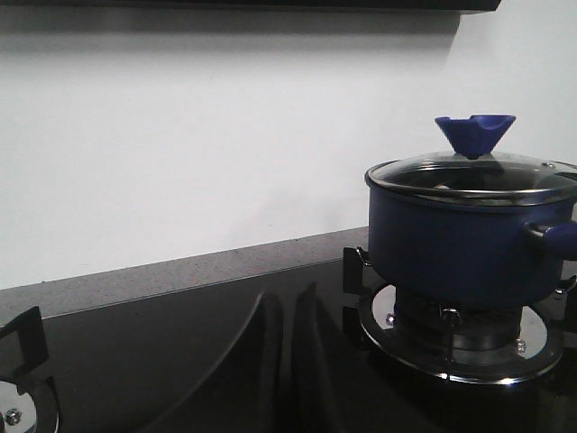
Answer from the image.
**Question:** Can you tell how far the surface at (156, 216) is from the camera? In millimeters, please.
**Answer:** 564 mm

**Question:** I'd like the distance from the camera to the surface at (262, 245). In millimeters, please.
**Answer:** 625 mm

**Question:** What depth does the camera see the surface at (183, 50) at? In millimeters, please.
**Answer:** 526 mm

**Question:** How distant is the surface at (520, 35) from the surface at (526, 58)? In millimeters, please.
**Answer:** 39 mm

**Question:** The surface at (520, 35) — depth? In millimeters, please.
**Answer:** 711 mm

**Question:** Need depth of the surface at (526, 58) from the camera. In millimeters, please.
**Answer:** 727 mm

